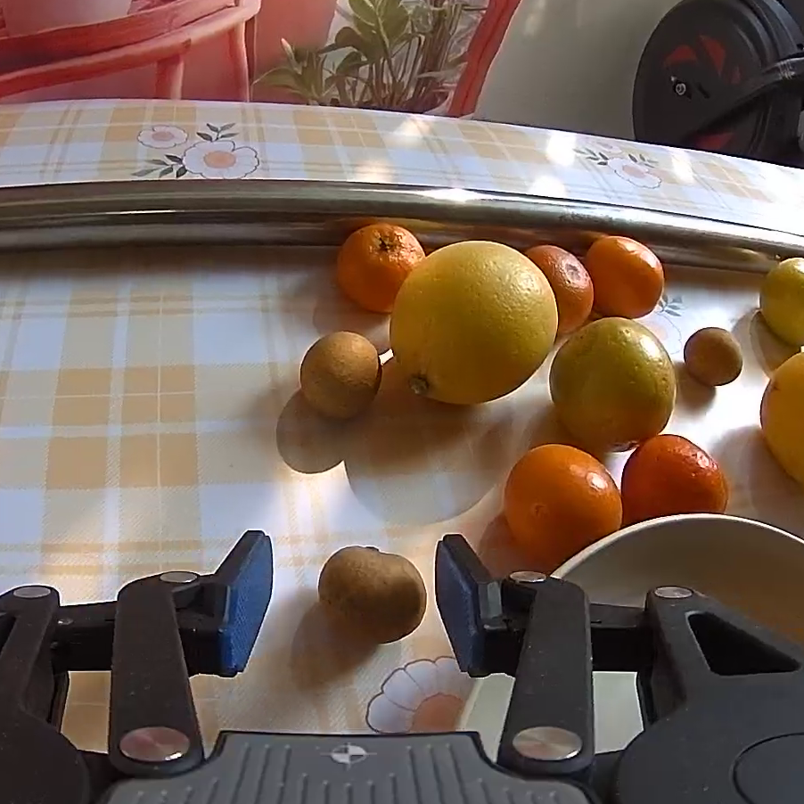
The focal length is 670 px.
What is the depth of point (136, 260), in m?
0.258
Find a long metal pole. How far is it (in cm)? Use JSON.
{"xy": [185, 211], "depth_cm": 24.9}
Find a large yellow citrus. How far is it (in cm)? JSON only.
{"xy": [475, 323], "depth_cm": 20.4}
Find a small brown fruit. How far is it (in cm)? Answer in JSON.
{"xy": [373, 592], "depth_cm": 16.3}
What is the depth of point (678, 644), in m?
0.076
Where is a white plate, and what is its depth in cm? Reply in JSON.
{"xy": [747, 590], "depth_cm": 18.9}
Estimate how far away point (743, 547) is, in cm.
18.8
